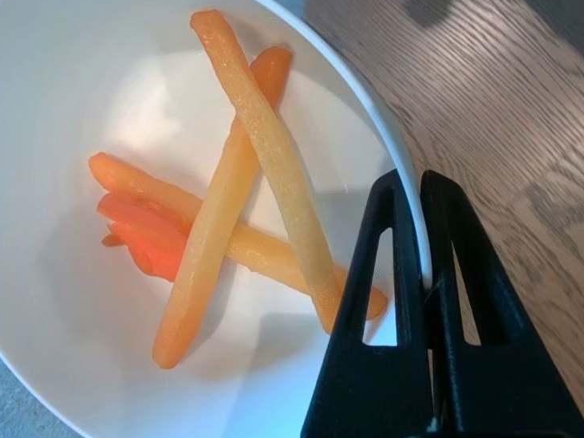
**distance from camera to pixel (507, 153), in centimetres?**
~47.9cm

**Is the gap between the camera and pixel (380, 23) smaller than 70cm? Answer yes or no.**
yes

**Can you tell how far pixel (439, 120) is from the camera, in centimetres?**
~49.4cm

**Estimate the true distance between pixel (439, 120) and pixel (507, 153). Measure in centimetres.**
~7.4cm

**Tell me if pixel (530, 100) is beyond 25cm from the camera. Answer yes or no.**
yes

